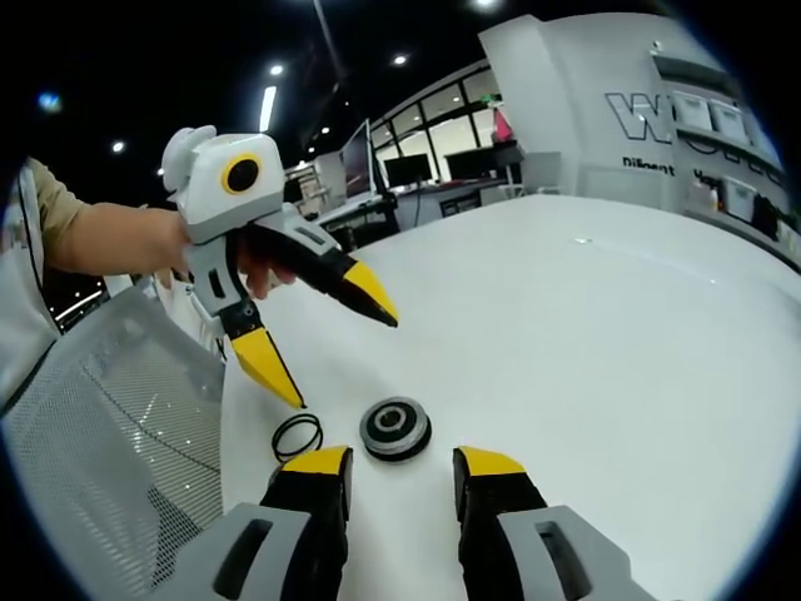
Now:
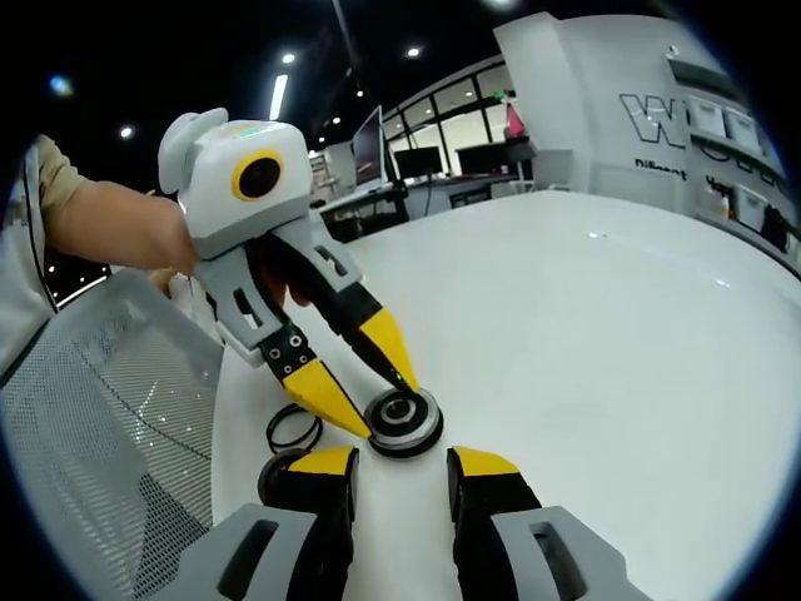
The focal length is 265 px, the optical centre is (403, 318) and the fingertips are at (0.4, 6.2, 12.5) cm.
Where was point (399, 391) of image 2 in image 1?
[391, 402]
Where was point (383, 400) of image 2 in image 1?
[377, 410]
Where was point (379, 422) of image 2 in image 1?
[373, 430]
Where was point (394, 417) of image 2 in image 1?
[387, 425]
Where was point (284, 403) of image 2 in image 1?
[287, 414]
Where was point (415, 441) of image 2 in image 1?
[405, 446]
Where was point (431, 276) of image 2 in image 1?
[421, 287]
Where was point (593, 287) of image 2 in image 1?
[579, 292]
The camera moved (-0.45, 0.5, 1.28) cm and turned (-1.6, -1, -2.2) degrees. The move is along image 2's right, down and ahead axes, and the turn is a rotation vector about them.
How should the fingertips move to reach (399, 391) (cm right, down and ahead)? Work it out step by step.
In image 1: (391, 402)
Lens distortion: small
Corrected for the turn = (391, 402) rotated by (1.6, 1, 2.2) degrees = (393, 393)
Parallax in x = 393 - 399 = -6 px, too small to triangulate
Estimated depth ~ 14.6 cm
Right of the camera = (x - centre x) * depth / focal length = (399 - 403) * 14.6 / 265 = -0.2 cm
Down from the camera = (y - centre y) * depth / focal length = (391 - 318) * 14.6 / 265 = 4.0 cm
Offset = (right, down, depth) - fingertips = (-0.2, 4.0, 14.6) - (0.4, 6.2, 12.5) = (-0.6, -2.2, 2.1) cm
Between the fingers? no
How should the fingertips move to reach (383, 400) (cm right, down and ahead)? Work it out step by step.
In image 1: (377, 410)
Lens distortion: small
Corrected for the turn = (377, 410) rotated by (1.6, 1, 2.2) degrees = (379, 401)
Parallax in x = 379 - 383 = -4 px, too small to triangulate
Estimated depth ~ 14.5 cm
Right of the camera = (x - centre x) * depth / focal length = (383 - 403) * 14.5 / 265 = -1.1 cm
Down from the camera = (y - centre y) * depth / focal length = (400 - 318) * 14.5 / 265 = 4.5 cm
Offset = (right, down, depth) - fingertips = (-1.1, 4.5, 14.5) - (0.4, 6.2, 12.5) = (-1.5, -1.7, 2.0) cm
Between the fingers? no
